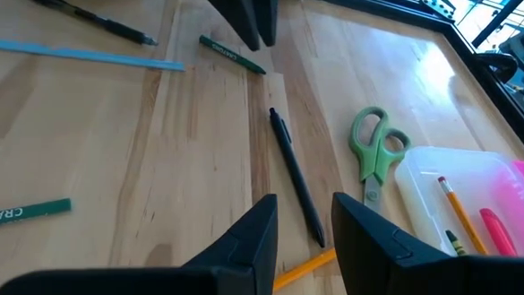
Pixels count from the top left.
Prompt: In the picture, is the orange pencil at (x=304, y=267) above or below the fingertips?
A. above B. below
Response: B. below

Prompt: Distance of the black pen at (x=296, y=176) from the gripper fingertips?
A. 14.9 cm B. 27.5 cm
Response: A. 14.9 cm

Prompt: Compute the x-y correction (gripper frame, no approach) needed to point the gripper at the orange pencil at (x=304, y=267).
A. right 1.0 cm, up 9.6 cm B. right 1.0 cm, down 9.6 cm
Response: B. right 1.0 cm, down 9.6 cm

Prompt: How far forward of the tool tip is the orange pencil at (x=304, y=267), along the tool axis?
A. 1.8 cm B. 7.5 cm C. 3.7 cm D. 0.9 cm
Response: B. 7.5 cm

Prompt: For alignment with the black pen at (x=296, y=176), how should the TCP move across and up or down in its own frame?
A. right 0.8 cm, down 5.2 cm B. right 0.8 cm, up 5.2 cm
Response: A. right 0.8 cm, down 5.2 cm

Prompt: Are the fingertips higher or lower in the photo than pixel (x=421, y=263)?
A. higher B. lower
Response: A. higher

